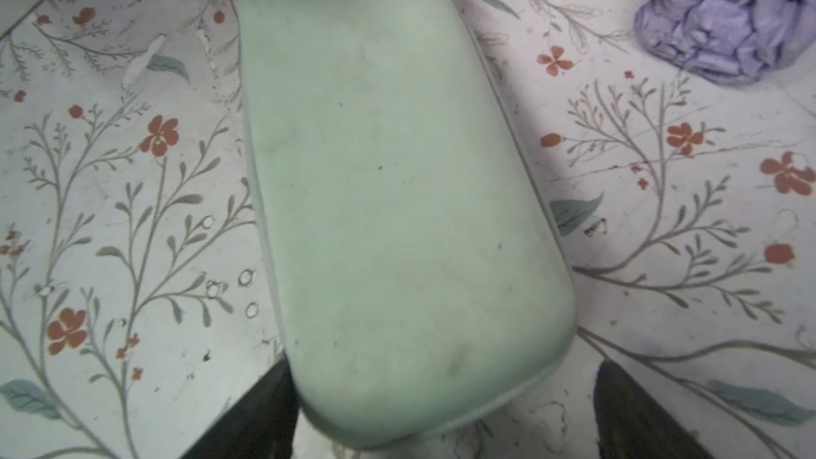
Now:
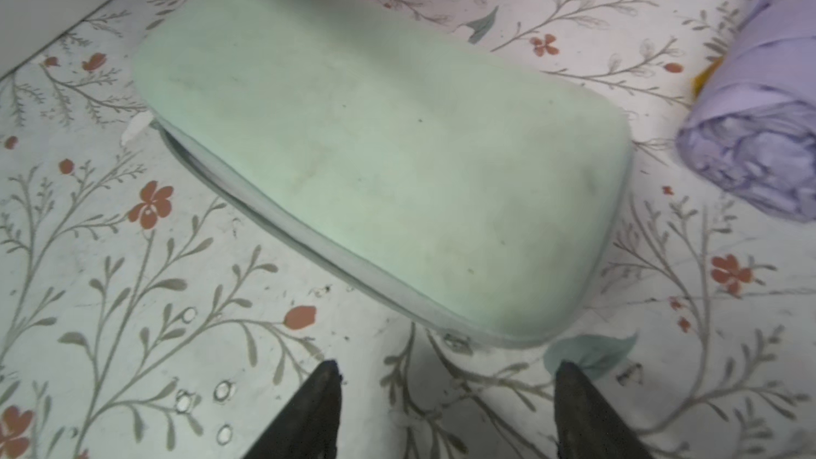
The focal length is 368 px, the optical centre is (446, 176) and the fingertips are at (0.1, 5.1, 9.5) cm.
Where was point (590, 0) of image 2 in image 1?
out of view
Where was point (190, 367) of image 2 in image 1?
[214, 263]
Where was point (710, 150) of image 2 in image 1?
[661, 26]
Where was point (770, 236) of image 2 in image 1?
[721, 103]
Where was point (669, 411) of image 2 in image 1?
[629, 252]
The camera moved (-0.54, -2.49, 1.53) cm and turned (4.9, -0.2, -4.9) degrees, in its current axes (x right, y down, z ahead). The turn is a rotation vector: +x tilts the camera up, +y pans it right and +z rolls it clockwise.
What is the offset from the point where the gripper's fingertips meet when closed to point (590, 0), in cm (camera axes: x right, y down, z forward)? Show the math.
Match in image 1: out of view, so can't triangulate
Depth by eye ≈ 18.9 cm
Right of the camera ≈ 7.4 cm
Down from the camera ≈ -8.4 cm
Offset = (right, down, depth) - fingertips = (7.4, -8.4, 18.9) - (0.1, 5.1, 9.5) = (7.3, -13.5, 9.4) cm
Is that point where the fingertips would close? no
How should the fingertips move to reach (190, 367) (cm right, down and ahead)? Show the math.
Match in image 1: (214, 263)
Lens distortion: small
Without the rotation = (214, 263) rotated by (-4.9, 0.2, 4.9) degrees = (203, 276)
Disparity in y = 276 - 367 = -91 px
Pixels from centre = 276 - 176 = 100 px
Depth = (focal length * move down - pixels from centre * move ahead) / disparity = (368 * (-2.49) - 100 * 1.53) / (-91) = (-916.32 - 153) / (-91) = -1069.32 / (-91) = 11.8 cm
Right of the camera ≈ -8.3 cm
Down from the camera ≈ 5.8 cm
Offset = (right, down, depth) - fingertips = (-8.3, 5.8, 11.8) - (0.1, 5.1, 9.5) = (-8.4, 0.7, 2.3) cm
Is that point where the fingertips would close? no
